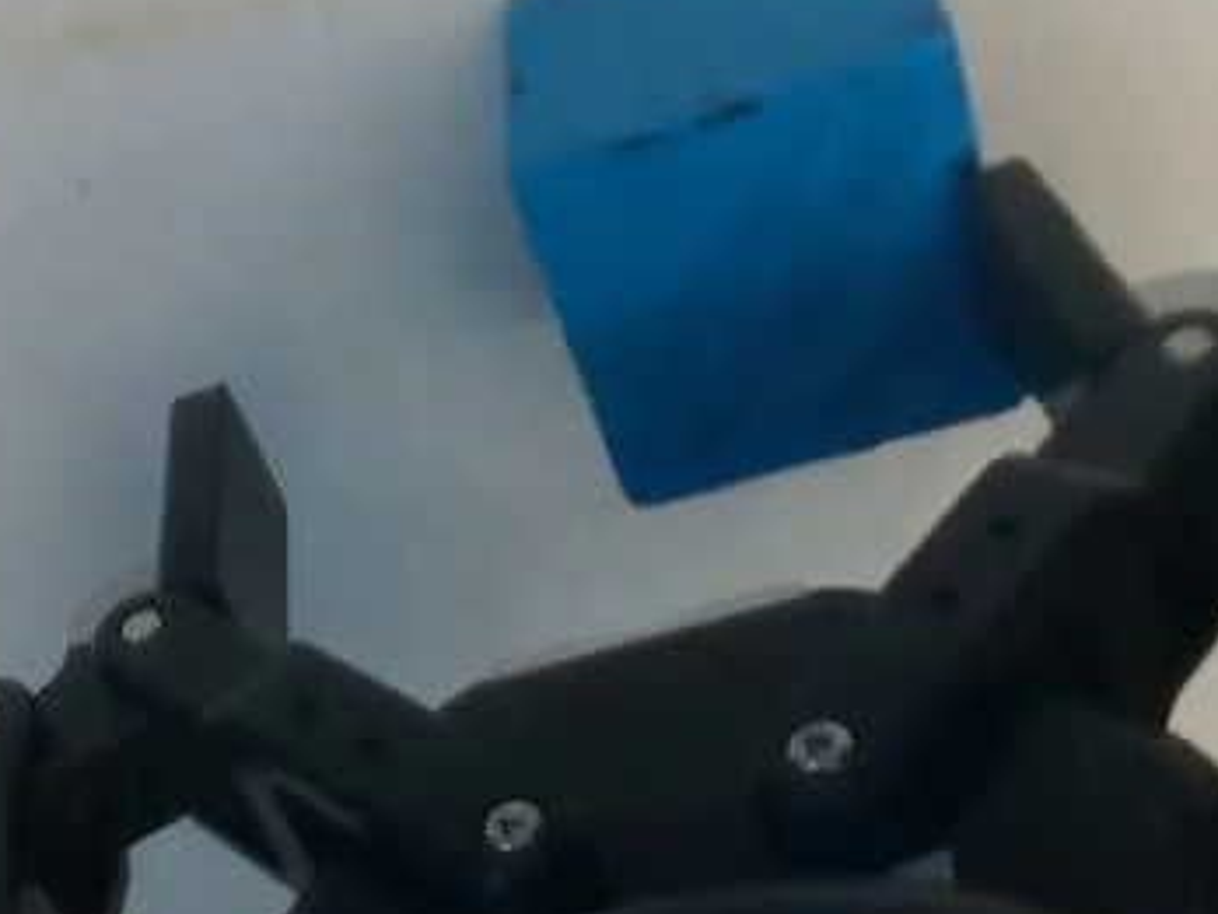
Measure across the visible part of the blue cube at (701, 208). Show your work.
Physical span ≈ 4.7 cm
Edges: (534, 257), (974, 129)
Span in pixels = √((974 − 534)² + (257 − 129)²) = 458 px
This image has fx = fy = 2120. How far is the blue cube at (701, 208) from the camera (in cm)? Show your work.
Distance = focal length × physical span / span in pixels = 2120 × 4.7 / 458 = 21.8 cm
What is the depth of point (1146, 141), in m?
0.281
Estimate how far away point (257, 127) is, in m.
0.288
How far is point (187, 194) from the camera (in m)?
0.295
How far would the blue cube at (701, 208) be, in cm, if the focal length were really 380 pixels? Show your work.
Distance = focal length × physical span / span in pixels = 380 × 4.7 / 458 = 3.9 cm
